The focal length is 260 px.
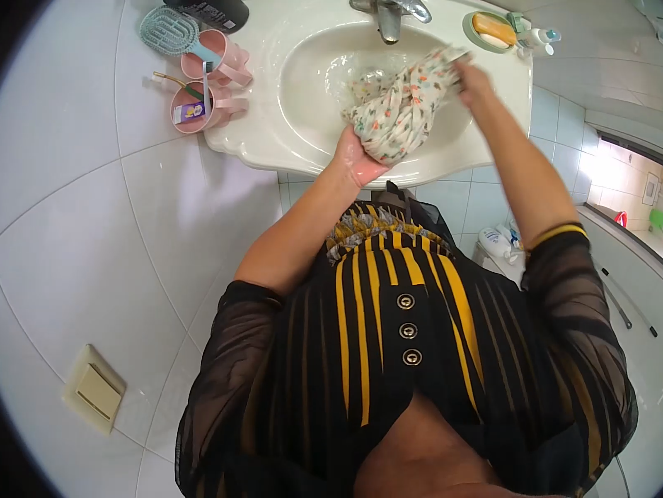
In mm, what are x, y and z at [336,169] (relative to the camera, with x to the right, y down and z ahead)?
(5, -108, 333)

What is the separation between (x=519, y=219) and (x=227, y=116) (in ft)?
1.76

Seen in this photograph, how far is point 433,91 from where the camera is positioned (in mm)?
282

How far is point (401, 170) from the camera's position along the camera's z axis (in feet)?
1.59

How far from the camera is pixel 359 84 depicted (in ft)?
1.59

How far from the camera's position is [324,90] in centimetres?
48.7

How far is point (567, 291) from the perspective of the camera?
0.16 metres

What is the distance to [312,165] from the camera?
0.51 meters

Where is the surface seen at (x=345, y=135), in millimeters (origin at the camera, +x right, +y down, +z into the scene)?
(17, -155, 322)

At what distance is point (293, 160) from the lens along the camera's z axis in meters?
0.49

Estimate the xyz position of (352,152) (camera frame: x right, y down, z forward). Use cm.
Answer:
(2.7, -13.1, 32.8)

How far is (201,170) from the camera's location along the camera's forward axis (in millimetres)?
490

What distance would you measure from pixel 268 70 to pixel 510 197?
477 mm

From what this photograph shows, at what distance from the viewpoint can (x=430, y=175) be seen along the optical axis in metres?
0.48

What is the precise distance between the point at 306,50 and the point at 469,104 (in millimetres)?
329
